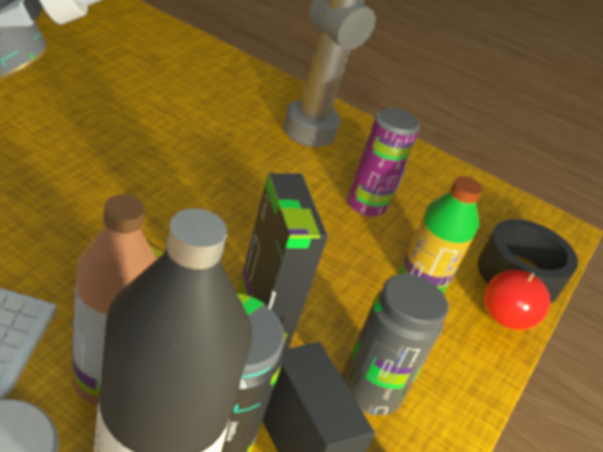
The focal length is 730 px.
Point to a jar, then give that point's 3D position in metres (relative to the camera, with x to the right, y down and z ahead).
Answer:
(395, 342), at (0.079, 0.100, 0.636)

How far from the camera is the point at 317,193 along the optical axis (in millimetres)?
950

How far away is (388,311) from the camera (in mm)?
630

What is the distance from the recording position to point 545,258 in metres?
0.926

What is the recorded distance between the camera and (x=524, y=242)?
3.059 ft

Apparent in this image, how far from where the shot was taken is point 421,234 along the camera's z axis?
81.4 cm

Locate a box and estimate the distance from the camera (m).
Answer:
(316, 423), 0.578 m

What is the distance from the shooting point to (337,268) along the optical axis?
85.0 centimetres
